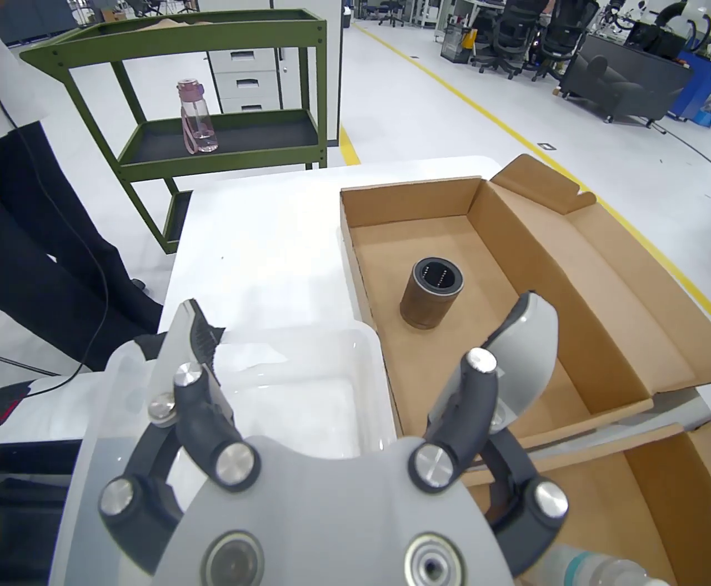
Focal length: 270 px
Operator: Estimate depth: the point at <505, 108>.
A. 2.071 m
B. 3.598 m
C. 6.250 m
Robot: A
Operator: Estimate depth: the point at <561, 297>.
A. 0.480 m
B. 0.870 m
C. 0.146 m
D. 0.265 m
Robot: D
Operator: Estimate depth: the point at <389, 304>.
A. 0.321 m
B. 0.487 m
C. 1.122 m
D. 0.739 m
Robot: A
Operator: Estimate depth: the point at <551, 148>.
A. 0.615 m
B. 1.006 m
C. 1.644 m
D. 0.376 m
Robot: C
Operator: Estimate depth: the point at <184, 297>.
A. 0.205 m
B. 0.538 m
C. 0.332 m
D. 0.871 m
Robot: C
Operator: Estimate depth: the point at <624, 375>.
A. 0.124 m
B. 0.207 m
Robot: B
